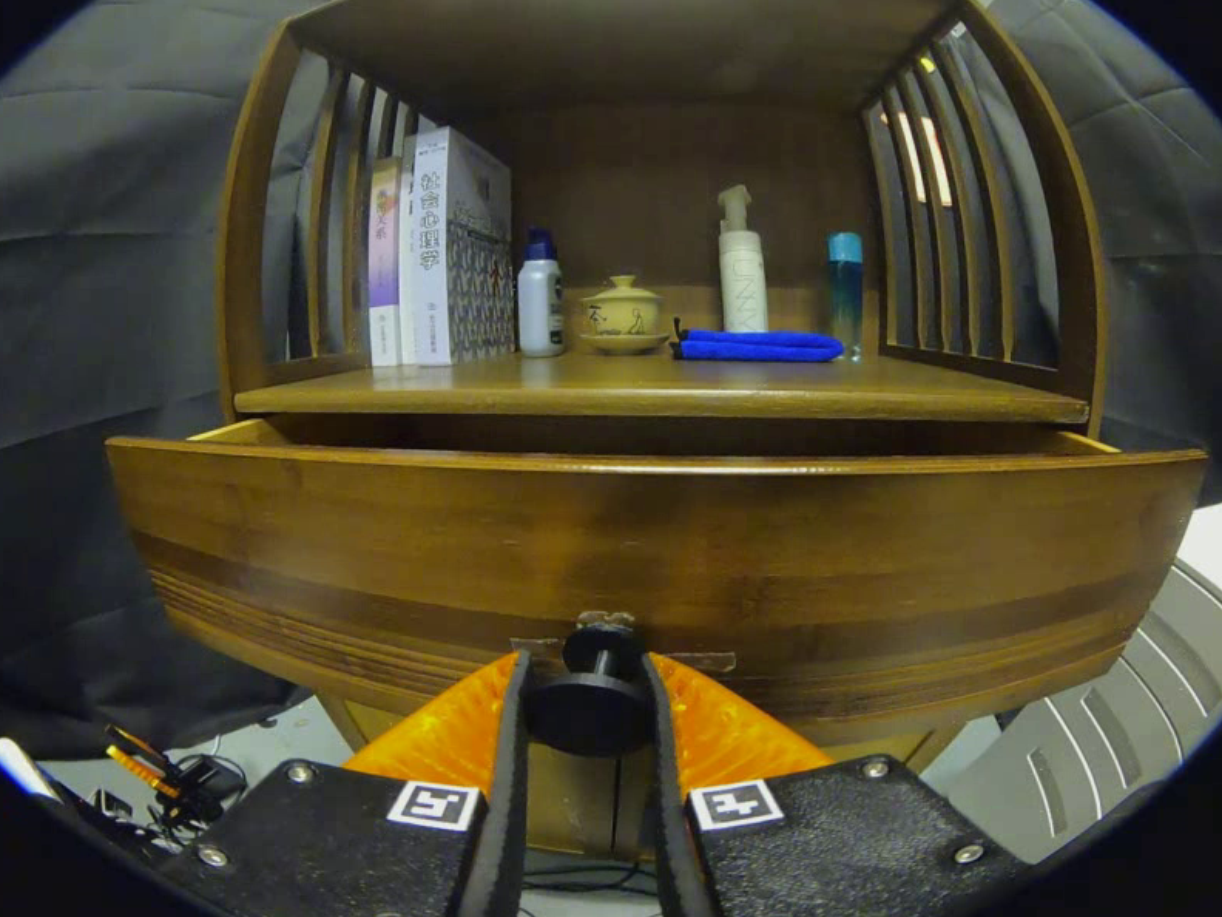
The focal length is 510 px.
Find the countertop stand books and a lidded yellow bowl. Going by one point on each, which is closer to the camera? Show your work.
Countertop stand books: at (432, 249), depth: about 37.9 cm
Lidded yellow bowl: at (621, 317), depth: about 44.2 cm
Compare the depths: 37.9 < 44.2
Answer: countertop stand books
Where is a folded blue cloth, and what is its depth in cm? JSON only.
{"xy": [759, 346], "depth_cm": 38.9}
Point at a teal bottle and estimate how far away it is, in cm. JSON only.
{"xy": [846, 280], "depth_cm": 42.4}
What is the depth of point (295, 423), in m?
0.298
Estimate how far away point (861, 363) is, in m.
0.385
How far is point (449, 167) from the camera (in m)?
0.363
